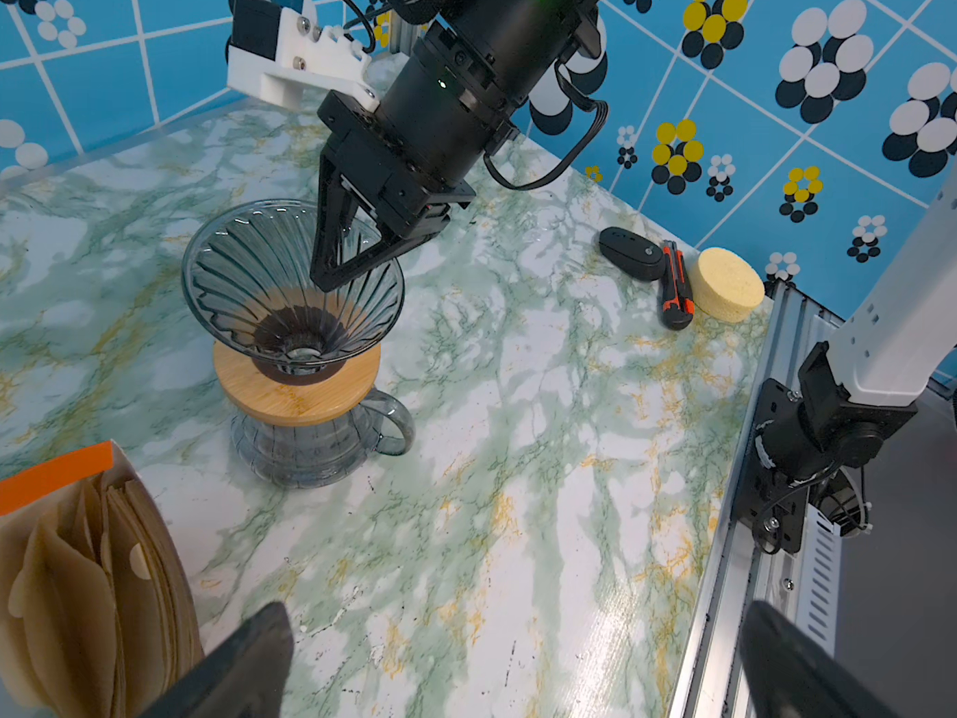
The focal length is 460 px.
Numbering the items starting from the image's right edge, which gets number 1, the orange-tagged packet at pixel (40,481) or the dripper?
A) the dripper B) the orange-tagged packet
A) the dripper
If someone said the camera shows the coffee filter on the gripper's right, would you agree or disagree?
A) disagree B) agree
A) disagree
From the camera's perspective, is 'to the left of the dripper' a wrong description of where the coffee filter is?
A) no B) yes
A) no
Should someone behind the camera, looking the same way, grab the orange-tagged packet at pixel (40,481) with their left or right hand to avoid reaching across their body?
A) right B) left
B) left
